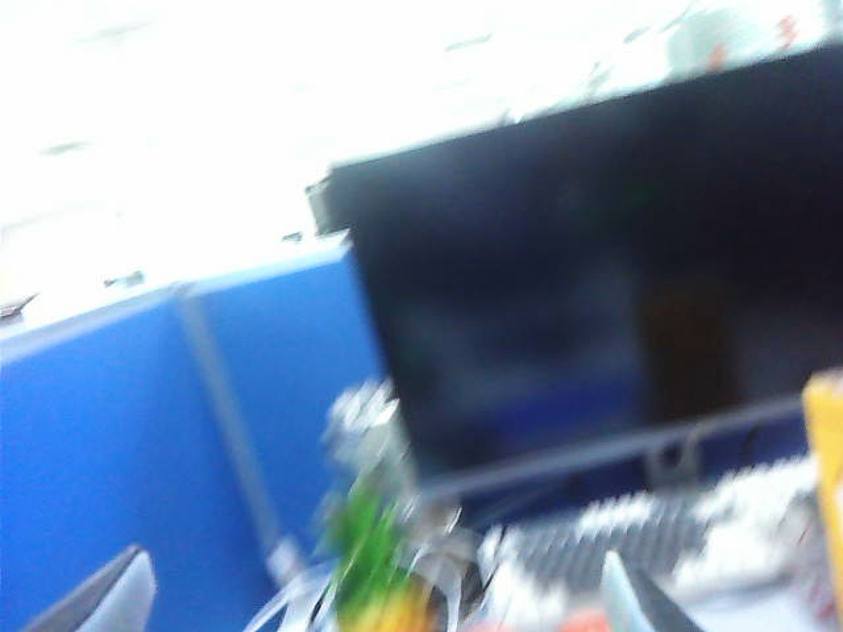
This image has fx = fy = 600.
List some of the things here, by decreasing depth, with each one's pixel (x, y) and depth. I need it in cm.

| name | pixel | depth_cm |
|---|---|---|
| blue partition panel | [290, 337] | 75.0 |
| gray keyboard | [733, 532] | 65.6 |
| black monitor | [669, 254] | 59.0 |
| blue partition panel | [111, 441] | 51.7 |

